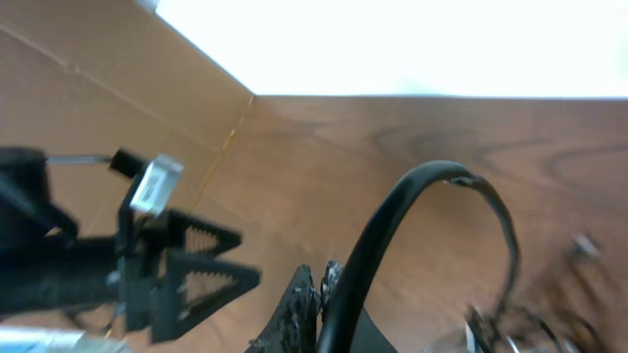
Query: Give me the depth of the point at (x=166, y=75). No need to be exact.
Result: ~0.83 metres
Query: Estimate depth: the point at (x=383, y=131). No need to be exact.
Result: ~0.62 metres
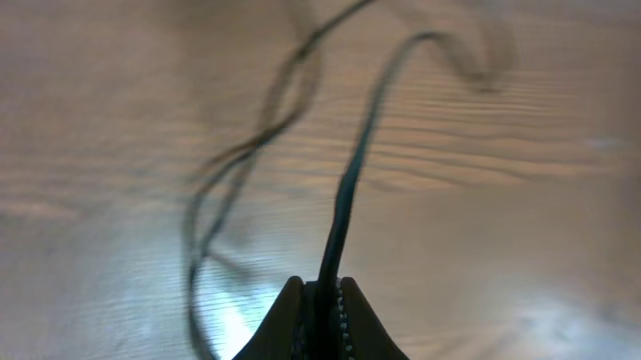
Query: Give me the depth of the point at (x=2, y=170). No need to be exact.
Result: ~0.23 metres
Query: Estimate depth: the point at (x=559, y=344). No need to be exact.
Result: ~0.44 metres
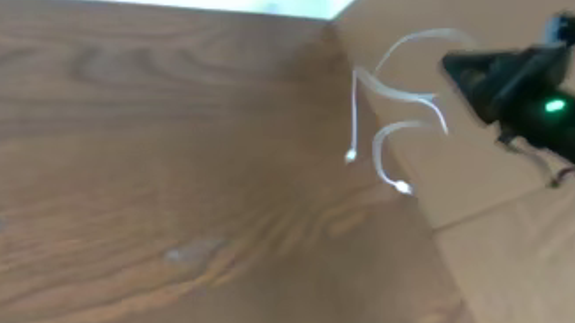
Query: Give me the depth of the point at (x=337, y=307). No need to be exact.
Result: ~0.72 metres
Query: Estimate depth: the point at (x=22, y=11). No need to be exact.
Result: ~0.58 metres
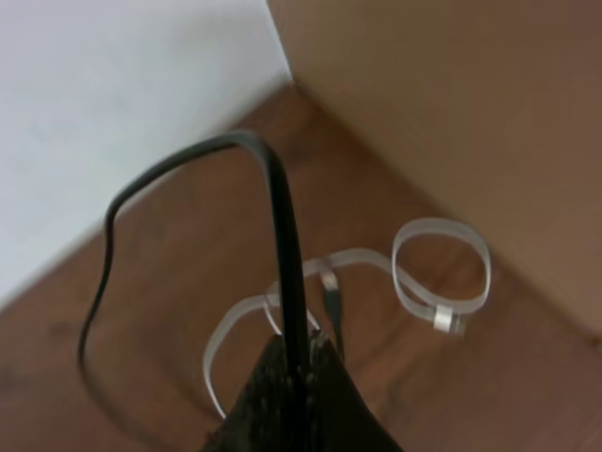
Query: Give me the depth of the point at (x=255, y=101). No need to be exact.
Result: ~0.49 metres
Query: Estimate depth: the point at (x=284, y=376). No need to be exact.
Result: ~0.07 metres
